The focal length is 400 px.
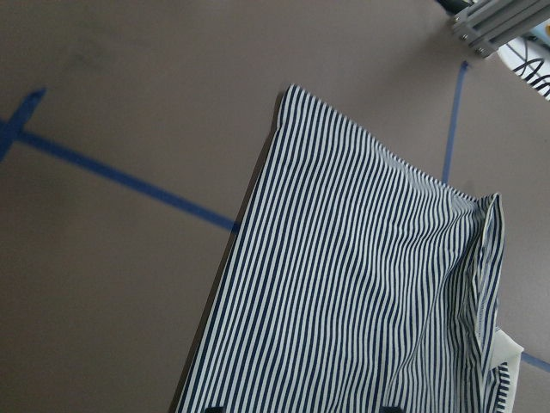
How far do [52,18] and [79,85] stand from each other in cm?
5.7

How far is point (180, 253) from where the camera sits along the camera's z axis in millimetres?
312

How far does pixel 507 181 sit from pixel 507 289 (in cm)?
14.1

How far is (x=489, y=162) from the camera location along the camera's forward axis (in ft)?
1.69

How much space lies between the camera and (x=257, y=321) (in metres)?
0.33

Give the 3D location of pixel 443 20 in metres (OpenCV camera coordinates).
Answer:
(0.225, -0.252, 0.532)

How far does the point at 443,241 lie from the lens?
1.443ft

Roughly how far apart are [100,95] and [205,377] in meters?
0.23

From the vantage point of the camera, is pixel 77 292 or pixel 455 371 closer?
pixel 77 292

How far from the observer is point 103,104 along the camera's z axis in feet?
1.01

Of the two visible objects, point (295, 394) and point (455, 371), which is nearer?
point (295, 394)

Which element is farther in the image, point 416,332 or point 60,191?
point 416,332

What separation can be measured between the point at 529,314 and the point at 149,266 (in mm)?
457

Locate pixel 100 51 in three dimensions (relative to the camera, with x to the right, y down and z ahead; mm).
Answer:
(-139, -125, 317)

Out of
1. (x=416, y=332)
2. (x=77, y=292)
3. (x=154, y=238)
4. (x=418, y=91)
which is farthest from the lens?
(x=418, y=91)

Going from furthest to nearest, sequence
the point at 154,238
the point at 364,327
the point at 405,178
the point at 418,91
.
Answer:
1. the point at 418,91
2. the point at 405,178
3. the point at 364,327
4. the point at 154,238

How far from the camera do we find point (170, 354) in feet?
0.96

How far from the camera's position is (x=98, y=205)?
29.2 cm

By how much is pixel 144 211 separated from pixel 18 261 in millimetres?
88

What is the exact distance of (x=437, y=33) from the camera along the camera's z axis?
52.0 cm

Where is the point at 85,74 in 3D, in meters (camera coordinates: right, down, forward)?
(-0.146, -0.104, 0.308)

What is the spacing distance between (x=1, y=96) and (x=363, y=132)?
320mm

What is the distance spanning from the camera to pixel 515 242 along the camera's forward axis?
0.50 metres
